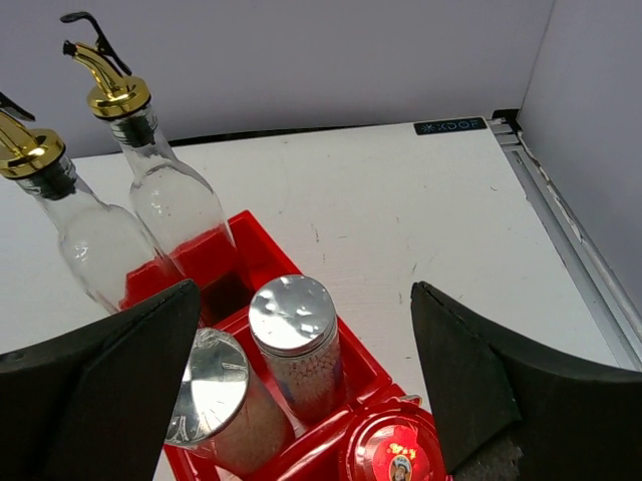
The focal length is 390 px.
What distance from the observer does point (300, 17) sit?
537 millimetres

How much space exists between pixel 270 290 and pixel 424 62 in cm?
47.2

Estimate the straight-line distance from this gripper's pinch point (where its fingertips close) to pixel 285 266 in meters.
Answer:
0.231

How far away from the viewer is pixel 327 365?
0.924ft

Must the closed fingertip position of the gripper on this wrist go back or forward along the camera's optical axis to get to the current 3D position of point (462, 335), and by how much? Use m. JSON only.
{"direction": "back", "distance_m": 0.053}

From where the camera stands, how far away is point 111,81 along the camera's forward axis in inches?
8.76

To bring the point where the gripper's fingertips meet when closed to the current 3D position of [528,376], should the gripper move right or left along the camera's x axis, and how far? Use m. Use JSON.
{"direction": "right", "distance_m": 0.042}

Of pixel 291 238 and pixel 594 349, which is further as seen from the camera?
pixel 291 238

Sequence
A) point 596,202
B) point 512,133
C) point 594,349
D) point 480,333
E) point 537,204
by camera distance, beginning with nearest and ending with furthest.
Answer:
point 480,333 < point 594,349 < point 596,202 < point 537,204 < point 512,133

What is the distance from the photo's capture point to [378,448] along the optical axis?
0.213 metres

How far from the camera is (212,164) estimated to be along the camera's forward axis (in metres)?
0.617

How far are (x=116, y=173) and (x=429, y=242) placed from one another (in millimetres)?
499

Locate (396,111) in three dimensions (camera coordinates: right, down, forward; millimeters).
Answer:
(124, -222, 645)

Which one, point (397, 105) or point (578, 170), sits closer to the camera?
point (578, 170)

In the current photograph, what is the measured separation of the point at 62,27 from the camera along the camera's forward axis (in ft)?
1.777

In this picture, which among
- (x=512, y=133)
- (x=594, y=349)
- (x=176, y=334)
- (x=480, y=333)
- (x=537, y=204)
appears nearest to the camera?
(x=480, y=333)

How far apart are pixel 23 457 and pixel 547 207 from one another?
581 mm

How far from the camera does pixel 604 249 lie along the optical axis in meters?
0.468

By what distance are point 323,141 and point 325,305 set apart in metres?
0.419

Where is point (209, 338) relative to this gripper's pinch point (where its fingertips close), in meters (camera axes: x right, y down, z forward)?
(-0.064, 0.041, 0.097)

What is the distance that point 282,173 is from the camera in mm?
585

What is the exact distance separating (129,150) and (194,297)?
0.155 m

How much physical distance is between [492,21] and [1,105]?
22.36 inches

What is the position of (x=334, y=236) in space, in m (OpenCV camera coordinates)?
(0.016, -0.012, 0.496)

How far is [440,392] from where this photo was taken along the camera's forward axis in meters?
0.114

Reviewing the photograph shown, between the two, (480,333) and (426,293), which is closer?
(480,333)

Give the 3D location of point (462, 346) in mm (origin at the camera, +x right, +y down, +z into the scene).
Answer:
(35, 25, 96)
